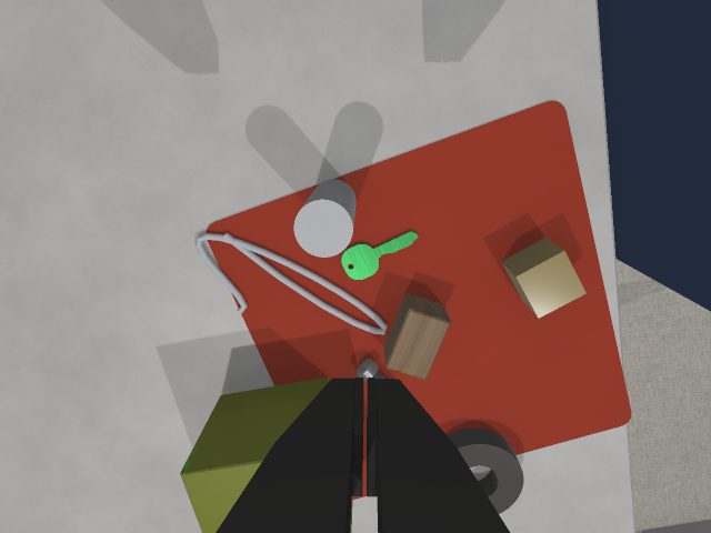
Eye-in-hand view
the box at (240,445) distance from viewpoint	29.5 cm
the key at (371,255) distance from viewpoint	32.3 cm
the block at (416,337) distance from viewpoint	30.9 cm
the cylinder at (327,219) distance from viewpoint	23.5 cm
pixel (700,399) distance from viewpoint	121.5 cm
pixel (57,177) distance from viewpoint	31.5 cm
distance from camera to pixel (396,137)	30.3 cm
